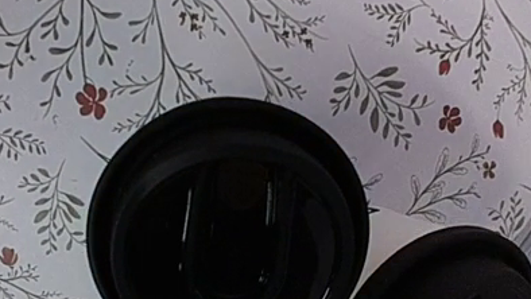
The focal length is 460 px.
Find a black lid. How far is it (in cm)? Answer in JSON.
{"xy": [229, 221], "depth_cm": 12.6}
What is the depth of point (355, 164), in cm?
24.9
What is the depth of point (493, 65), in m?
0.249
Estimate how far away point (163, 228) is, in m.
0.125
